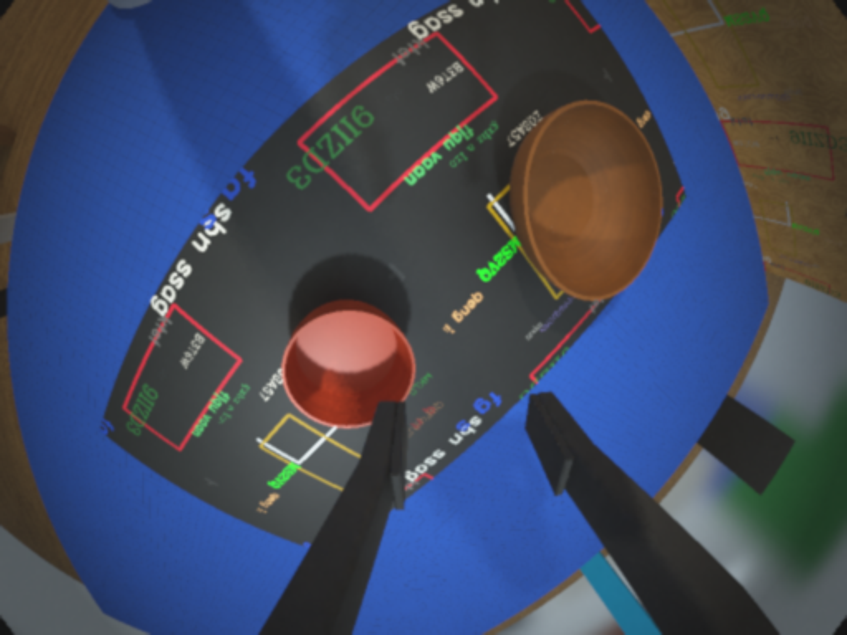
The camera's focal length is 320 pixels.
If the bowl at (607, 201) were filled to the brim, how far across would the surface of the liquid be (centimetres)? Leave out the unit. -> 11.6
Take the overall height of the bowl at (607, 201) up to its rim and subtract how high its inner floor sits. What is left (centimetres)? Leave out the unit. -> 4.4
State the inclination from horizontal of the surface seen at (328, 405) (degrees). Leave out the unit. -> 83
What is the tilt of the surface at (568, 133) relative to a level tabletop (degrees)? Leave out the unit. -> 46
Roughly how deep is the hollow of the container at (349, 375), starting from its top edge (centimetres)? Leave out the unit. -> 3.0
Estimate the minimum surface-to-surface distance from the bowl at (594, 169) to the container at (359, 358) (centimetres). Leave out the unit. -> 8.0
